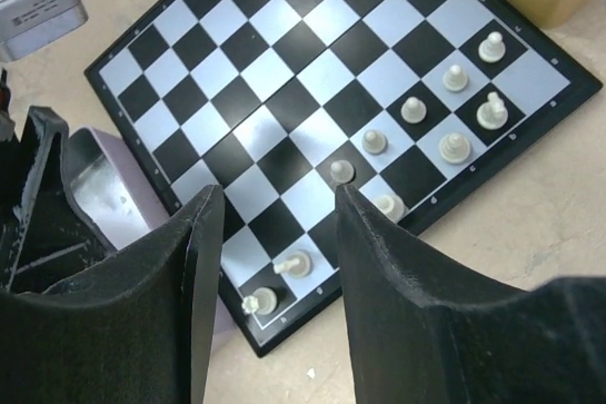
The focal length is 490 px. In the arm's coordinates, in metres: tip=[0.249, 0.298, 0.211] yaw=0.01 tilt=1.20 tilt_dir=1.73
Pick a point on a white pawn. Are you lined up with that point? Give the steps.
White pawn: at (492, 48)
Going straight down, the gripper lands at: (377, 241)
Offset right in the image ≈ 0.083 m
Offset up in the image ≈ 0.116 m
Image right, in the arm's axes = (cos(yaw), sin(yaw)) = (cos(0.01), sin(0.01)) = (1.000, 0.010)
Image up, in the arm's axes = (-sin(yaw), cos(yaw)) = (-0.010, 1.000)
Move = offset right × image right + offset up × image up = 0.083 × (1.000, 0.010) + 0.116 × (-0.010, 1.000) = (0.082, 0.117) m
Goal = tip + move = (0.249, 0.298) + (0.082, 0.117) = (0.331, 0.415) m
Distance to move = √(0.082² + 0.117²) = 0.143 m
Lined up (within 0.02 m)? 0.143 ≥ 0.02, so no
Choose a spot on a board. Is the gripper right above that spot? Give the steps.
Board: at (315, 26)
Going straight down, the gripper lands at: (377, 241)
Offset right in the image ≈ -0.035 m
Offset up in the image ≈ 0.157 m
Image right, in the arm's axes = (cos(yaw), sin(yaw)) = (cos(0.01), sin(0.01)) = (1.000, 0.010)
Image up, in the arm's axes = (-sin(yaw), cos(yaw)) = (-0.010, 1.000)
Move = offset right × image right + offset up × image up = -0.035 × (1.000, 0.010) + 0.157 × (-0.010, 1.000) = (-0.037, 0.157) m
Goal = tip + move = (0.249, 0.298) + (-0.037, 0.157) = (0.212, 0.455) m
Distance to move = √((-0.037)² + 0.157²) = 0.161 m
Lined up (within 0.02 m)? 0.161 ≥ 0.02, so no
